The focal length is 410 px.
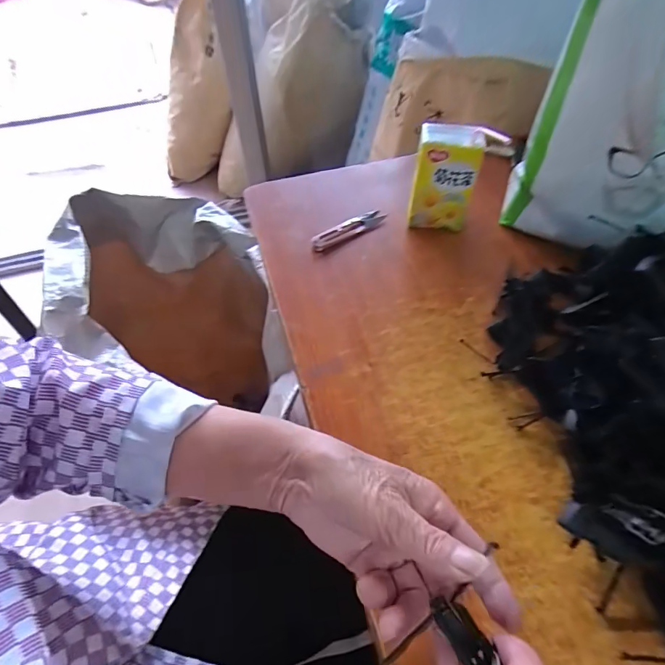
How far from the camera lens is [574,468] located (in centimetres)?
34.0

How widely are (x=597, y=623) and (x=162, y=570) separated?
0.338 meters

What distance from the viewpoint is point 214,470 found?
263mm

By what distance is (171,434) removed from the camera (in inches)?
10.42

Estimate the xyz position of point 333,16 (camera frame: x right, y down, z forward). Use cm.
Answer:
(0.3, -84.1, 111.2)

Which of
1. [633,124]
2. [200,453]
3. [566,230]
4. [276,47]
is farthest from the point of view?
[276,47]

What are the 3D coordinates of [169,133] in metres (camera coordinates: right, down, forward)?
(-0.565, -0.691, 1.446)

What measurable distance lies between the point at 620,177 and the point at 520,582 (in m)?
0.346

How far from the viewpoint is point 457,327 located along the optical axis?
1.401ft

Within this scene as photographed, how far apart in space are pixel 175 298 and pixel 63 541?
0.437 metres

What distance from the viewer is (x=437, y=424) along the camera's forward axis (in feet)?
1.195

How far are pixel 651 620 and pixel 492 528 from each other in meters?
0.109

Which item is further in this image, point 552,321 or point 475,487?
point 552,321

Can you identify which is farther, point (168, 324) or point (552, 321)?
point (168, 324)

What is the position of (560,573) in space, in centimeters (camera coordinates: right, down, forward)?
(16.5, 17.4, 29.7)

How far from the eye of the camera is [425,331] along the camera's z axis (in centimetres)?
42.3

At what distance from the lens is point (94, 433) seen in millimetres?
268

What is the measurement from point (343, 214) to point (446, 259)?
135mm

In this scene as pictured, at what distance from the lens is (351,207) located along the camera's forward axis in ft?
1.691

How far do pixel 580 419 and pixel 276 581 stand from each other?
0.361m

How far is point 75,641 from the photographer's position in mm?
263

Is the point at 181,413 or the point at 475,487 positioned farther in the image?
the point at 475,487

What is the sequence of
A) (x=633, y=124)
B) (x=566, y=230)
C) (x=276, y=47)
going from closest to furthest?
(x=633, y=124) → (x=566, y=230) → (x=276, y=47)
